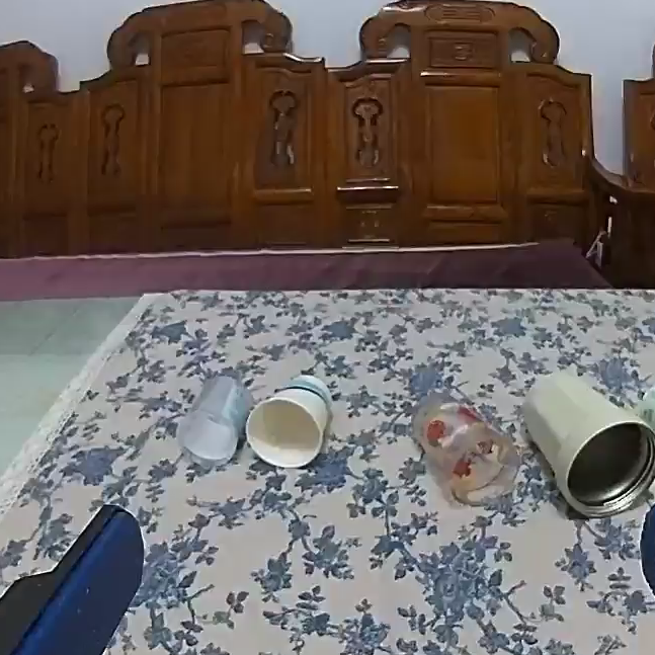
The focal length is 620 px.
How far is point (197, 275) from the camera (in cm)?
138.8
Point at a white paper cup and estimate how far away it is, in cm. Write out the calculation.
Location: (291, 422)
Edges: (273, 394), (316, 455)
Span in pixels = √((316 - 273)² + (455 - 394)²) = 75 px
True span ≈ 6.8 cm
Distance = focal length · true span / span in pixels = 620 · 6.8 / 75 = 56.2 cm
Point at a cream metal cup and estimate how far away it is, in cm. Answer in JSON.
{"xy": [560, 418], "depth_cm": 51.8}
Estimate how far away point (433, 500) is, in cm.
52.4
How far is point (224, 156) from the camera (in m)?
1.559
